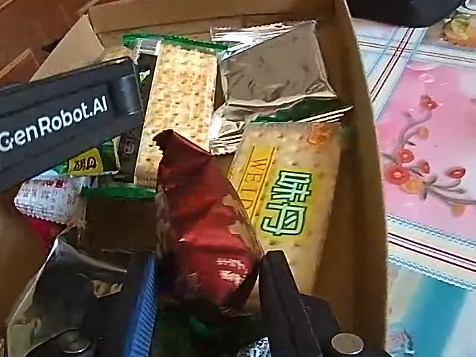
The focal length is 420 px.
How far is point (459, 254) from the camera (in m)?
0.14
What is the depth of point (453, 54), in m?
0.24
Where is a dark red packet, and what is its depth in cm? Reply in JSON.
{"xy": [204, 221], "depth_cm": 11.6}
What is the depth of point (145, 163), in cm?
18.4
